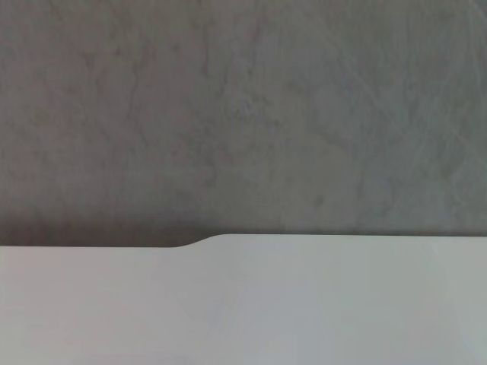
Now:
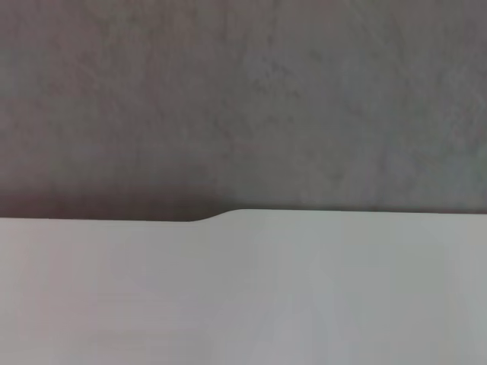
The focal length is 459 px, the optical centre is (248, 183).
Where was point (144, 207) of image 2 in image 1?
[129, 233]
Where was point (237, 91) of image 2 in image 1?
[220, 121]
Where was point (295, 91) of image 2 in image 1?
[275, 121]
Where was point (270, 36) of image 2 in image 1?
[250, 70]
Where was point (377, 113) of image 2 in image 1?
[354, 141]
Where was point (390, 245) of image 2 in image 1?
[370, 268]
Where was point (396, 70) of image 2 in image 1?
[370, 100]
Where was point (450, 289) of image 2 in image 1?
[427, 309]
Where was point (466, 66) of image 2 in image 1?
[435, 97]
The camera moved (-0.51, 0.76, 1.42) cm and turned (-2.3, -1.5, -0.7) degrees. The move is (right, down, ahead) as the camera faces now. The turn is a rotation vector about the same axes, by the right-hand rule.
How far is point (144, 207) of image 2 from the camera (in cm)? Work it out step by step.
Same point in image 1: (129, 233)
Lens distortion: small
Corrected for the turn = (129, 233) rotated by (2.3, 1.5, 0.7) degrees = (142, 213)
Shift in y = 213 − 207 = 6 px, too small to triangulate
Depth by eye ≈ 52.5 cm
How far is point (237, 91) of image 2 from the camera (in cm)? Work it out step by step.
Same point in image 1: (220, 121)
Lens distortion: small
Corrected for the turn = (220, 121) rotated by (2.3, 1.5, 0.7) degrees = (233, 102)
Shift in y = 102 − 91 = 11 px
Pixels from centre = 102 − 183 = -81 px
Depth = (focal length × move down − pixels from centre × move ahead) ÷ shift = (459 × 0.76 − (-81) × 1.42) ÷ 11 = (348.84 − (-115.02)) ÷ 11 = 463.86 ÷ 11 = 42.2 cm
